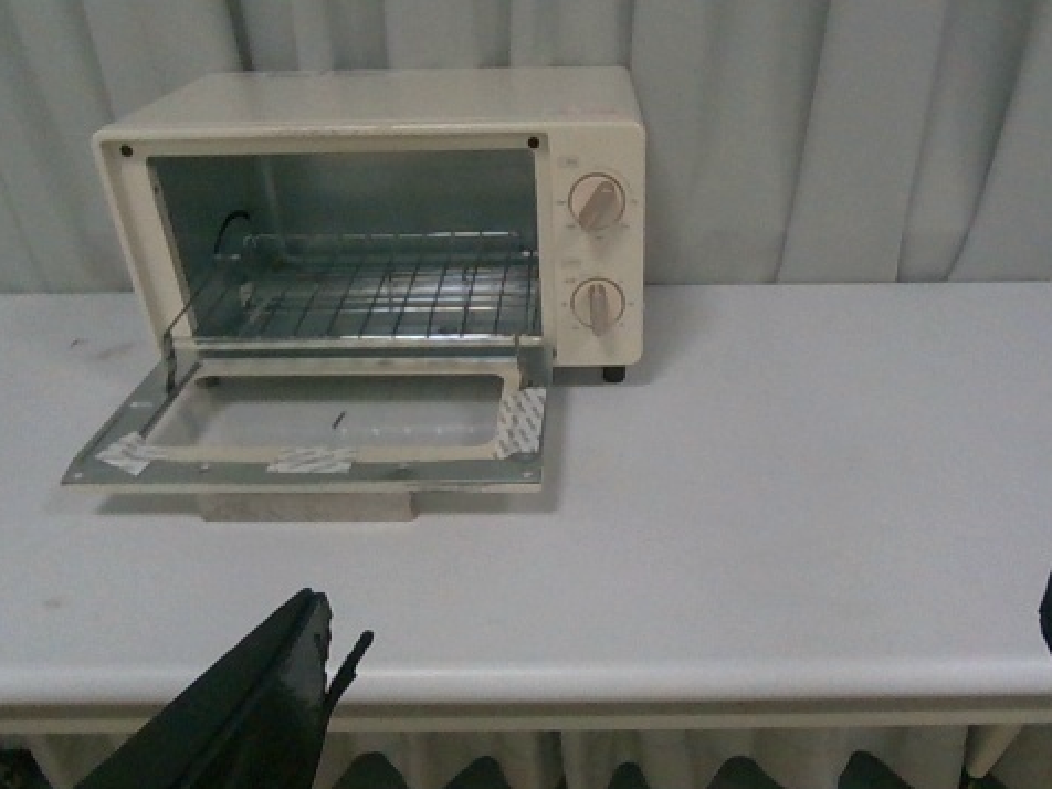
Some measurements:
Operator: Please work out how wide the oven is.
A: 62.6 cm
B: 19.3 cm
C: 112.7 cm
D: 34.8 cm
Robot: D
